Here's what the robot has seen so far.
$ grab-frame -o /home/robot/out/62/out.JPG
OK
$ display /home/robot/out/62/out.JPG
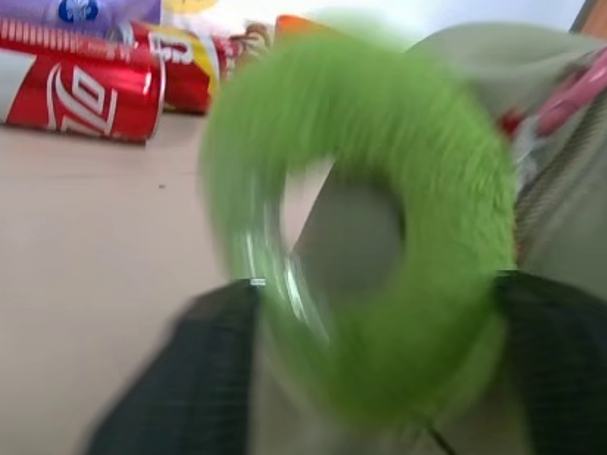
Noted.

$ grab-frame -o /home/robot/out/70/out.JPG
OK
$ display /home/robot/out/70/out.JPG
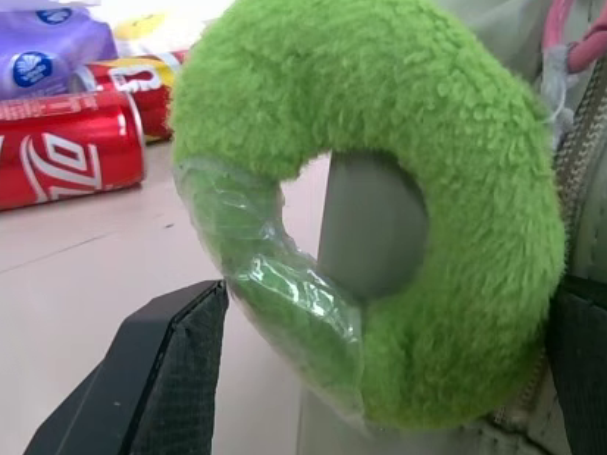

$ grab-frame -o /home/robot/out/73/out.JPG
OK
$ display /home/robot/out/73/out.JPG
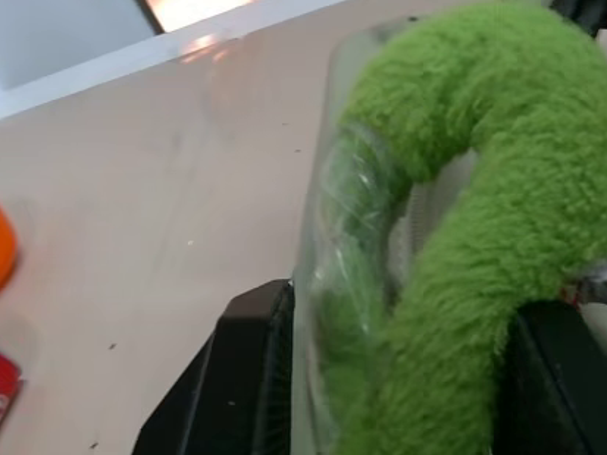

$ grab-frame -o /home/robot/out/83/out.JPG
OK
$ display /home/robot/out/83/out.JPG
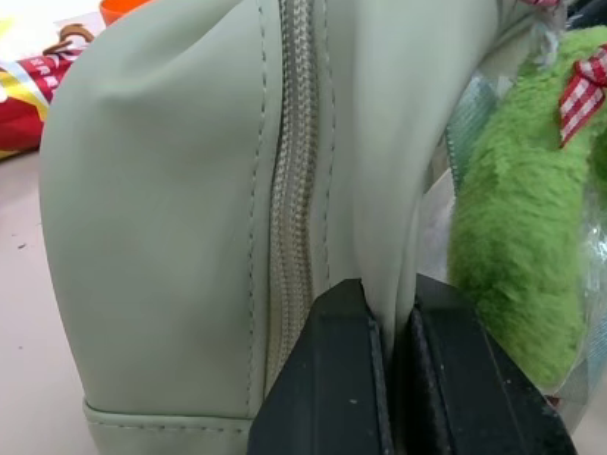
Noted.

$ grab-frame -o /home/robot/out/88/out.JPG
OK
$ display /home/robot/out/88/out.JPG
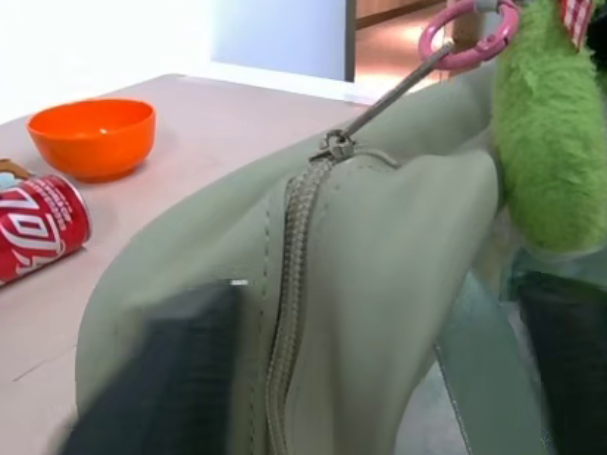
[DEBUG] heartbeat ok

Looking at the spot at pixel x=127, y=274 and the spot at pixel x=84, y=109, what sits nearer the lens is the spot at pixel x=127, y=274.
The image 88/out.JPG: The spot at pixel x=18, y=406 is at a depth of 11.3 inches.
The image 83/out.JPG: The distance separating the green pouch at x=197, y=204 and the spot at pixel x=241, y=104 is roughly 0.8 inches.
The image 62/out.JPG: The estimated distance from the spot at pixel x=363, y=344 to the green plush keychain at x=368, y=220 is 1.0 inches.
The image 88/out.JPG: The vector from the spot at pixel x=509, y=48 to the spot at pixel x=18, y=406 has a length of 11.0 inches.
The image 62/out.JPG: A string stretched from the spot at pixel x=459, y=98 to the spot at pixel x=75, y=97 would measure 10.6 inches.
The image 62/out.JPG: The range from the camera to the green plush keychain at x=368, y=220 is 4.7 inches.
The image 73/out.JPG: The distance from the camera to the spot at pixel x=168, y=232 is 17.2 inches.
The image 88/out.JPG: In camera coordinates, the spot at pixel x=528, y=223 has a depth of 4.4 inches.
